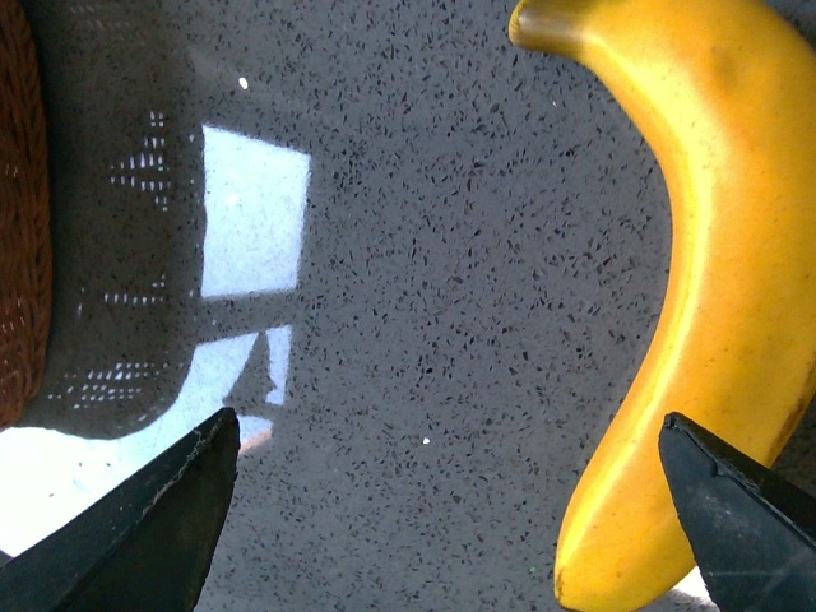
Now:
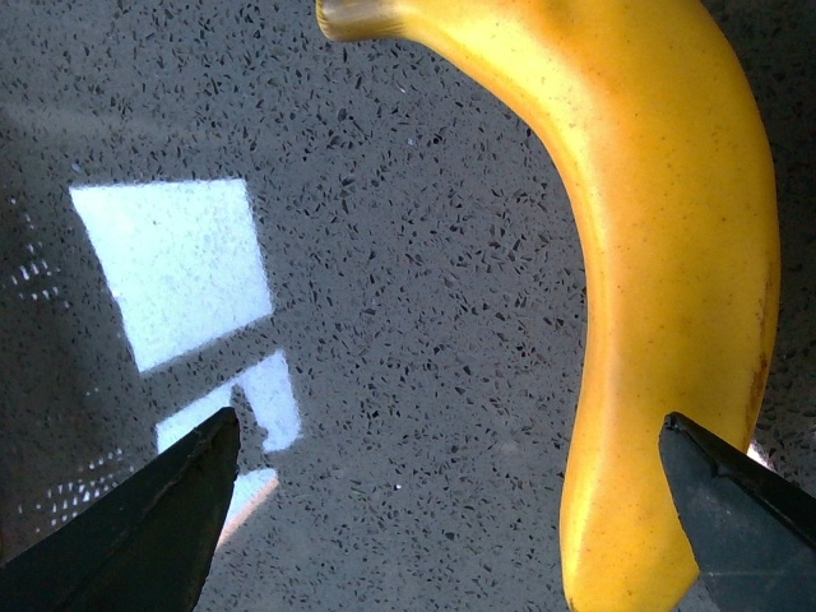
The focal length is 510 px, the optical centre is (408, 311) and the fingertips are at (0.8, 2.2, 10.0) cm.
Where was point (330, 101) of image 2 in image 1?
[489, 94]
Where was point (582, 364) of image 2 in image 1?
[630, 378]
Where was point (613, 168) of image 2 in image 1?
[728, 210]
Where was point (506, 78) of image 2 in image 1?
[660, 115]
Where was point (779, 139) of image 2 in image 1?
out of view
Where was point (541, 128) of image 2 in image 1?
[673, 164]
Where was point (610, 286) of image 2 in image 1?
[691, 305]
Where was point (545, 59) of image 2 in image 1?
[700, 108]
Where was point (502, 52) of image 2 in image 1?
[666, 94]
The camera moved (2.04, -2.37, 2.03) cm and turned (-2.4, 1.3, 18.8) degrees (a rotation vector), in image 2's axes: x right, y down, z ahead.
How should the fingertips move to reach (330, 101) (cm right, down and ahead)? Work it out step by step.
Same point in image 1: (489, 94)
Lens distortion: small
Without the rotation = (489, 94) rotated by (2.4, -1.3, -18.8) degrees = (400, 56)
Disparity in x = 400 − 330 = 70 px
Pixels from centre = 400 − 408 = -8 px
Depth = (focal length × move right − pixels from centre × move ahead) ÷ disparity = (510 × 2.04 − (-8) × 2.03) ÷ 70 = (1040.4 − (-16.24)) ÷ 70 = 1056.64 ÷ 70 = 15.1 cm
Right of the camera = (x − centre x) × depth ÷ focal length = (330 − 408) × 15.1 ÷ 510 = -2.3 cm
Down from the camera = (y − centre y) × depth ÷ focal length = (101 − 311) × 15.1 ÷ 510 = -6.2 cm
Offset = (right, down, depth) − fingertips = (-2.3, -6.2, 15.1) − (0.8, 2.2, 10.0) = (-3.1, -8.4, 5.1) cm
Would closing now pinch that exact spot? no
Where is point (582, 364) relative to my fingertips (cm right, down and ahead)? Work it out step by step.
Same point in image 1: (630, 378)
Lens distortion: small
Without the rotation = (630, 378) rotated by (2.4, -1.3, -18.8) degrees = (622, 284)
Disparity in y = 284 − 364 = -80 px
Pixels from centre = 284 − 311 = -27 px
Depth = (focal length × move down − pixels from centre × move ahead) ÷ disparity = (510 × (-2.37) − (-27) × 2.03) ÷ (-80) = (-1208.7 − (-54.81)) ÷ (-80) = -1153.89 ÷ (-80) = 14.4 cm
Right of the camera = (x − centre x) × depth ÷ focal length = (582 − 408) × 14.4 ÷ 510 = 4.9 cm
Down from the camera = (y − centre y) × depth ÷ focal length = (364 − 311) × 14.4 ÷ 510 = 1.5 cm
Offset = (right, down, depth) − fingertips = (4.9, 1.5, 14.4) − (0.8, 2.2, 10.0) = (4.1, -0.7, 4.4) cm
Would closing now pinch that exact spot? no
